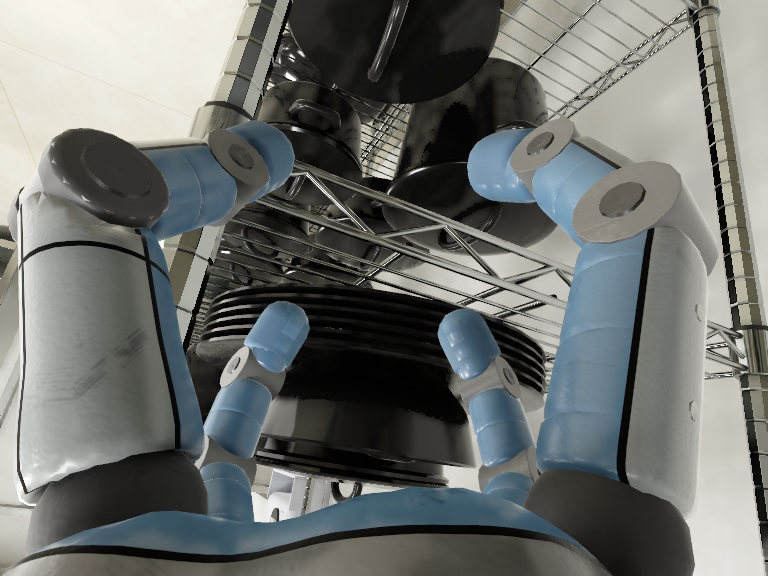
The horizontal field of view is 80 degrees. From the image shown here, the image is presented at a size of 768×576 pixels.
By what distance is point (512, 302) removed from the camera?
3.011 ft

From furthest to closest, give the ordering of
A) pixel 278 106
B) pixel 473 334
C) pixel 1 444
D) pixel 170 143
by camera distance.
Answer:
pixel 1 444
pixel 278 106
pixel 473 334
pixel 170 143

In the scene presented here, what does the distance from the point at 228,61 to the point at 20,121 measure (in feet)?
8.970

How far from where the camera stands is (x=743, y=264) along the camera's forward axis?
0.415 m

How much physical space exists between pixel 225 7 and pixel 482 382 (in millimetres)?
1739

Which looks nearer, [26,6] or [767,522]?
[767,522]

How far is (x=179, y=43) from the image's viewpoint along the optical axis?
165.4 cm

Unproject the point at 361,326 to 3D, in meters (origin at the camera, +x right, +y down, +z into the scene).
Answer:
(-0.014, 0.024, 0.282)

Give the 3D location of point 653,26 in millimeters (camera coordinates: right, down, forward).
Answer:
(465, -451, 787)

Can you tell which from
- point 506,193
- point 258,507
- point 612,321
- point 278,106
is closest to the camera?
point 612,321

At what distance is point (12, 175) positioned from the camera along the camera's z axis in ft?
9.180

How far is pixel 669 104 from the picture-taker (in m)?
0.711

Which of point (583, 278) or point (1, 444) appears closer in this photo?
point (583, 278)

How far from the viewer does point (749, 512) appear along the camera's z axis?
0.474m

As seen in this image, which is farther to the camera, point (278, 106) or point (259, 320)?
point (278, 106)

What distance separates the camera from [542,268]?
31.2 cm

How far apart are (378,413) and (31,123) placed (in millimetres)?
2769

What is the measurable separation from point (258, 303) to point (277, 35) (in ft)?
0.564

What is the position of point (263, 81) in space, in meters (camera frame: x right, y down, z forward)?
(-0.066, -0.112, 0.248)

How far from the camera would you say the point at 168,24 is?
5.193 feet

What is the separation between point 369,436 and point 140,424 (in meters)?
0.257

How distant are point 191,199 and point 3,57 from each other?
2513mm

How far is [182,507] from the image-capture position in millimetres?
45
